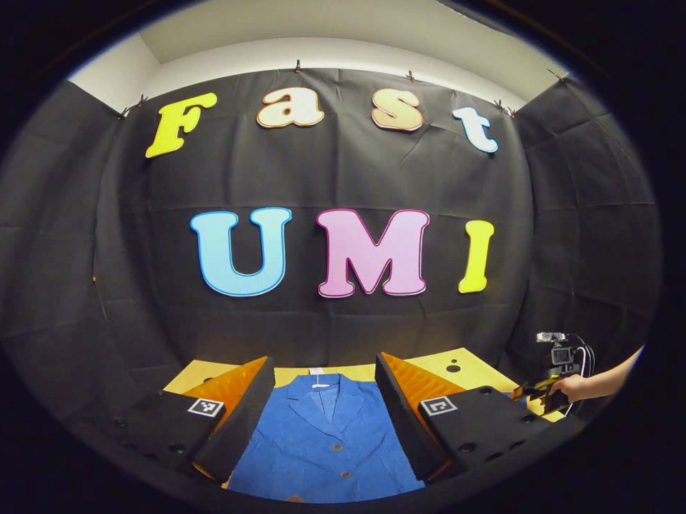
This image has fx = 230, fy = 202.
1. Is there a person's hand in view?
Yes, a hand is visible on the right side.
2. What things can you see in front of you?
A blue jacket, a table, colourful letters, a black curtain, and a hand holding a device.
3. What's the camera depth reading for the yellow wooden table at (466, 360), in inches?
27.4 inches
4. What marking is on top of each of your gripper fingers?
Each finger has a square black-and-white marker on it.
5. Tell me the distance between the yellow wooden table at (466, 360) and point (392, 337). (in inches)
12.9 inches
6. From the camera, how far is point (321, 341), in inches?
28.6 inches
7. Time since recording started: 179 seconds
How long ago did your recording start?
Your recording started 179 seconds ago.
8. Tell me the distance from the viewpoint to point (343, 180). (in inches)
26.0 inches
